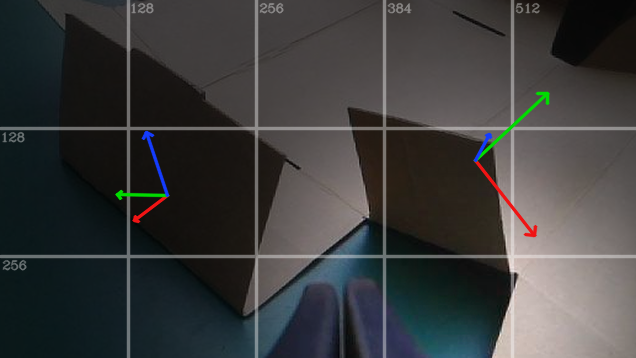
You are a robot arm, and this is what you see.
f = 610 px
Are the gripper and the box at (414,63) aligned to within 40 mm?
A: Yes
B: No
B: No
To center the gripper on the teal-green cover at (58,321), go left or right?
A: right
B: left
B: left
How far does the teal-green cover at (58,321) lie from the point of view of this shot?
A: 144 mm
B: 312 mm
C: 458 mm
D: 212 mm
B: 312 mm
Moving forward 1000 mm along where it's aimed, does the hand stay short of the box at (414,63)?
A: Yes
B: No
B: No
